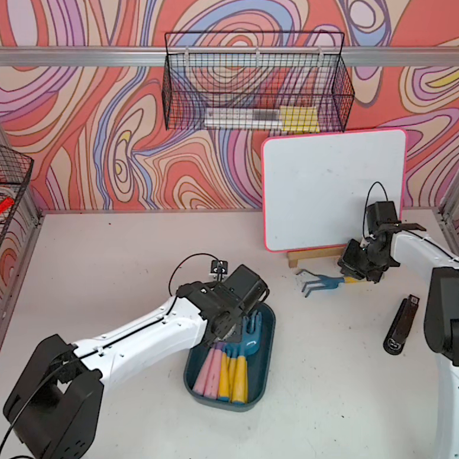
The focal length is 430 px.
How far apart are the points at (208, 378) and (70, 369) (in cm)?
40.5
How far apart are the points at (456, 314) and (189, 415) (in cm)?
52.8
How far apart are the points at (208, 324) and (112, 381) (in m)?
0.163
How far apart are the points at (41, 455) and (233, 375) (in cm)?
47.1
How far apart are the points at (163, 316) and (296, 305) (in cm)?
56.3
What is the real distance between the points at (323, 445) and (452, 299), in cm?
39.4
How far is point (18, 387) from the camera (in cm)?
48.4
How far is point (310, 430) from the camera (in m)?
0.852
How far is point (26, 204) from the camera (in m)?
1.207
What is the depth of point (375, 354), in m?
0.952
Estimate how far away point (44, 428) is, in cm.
46.3
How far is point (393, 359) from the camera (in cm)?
94.7
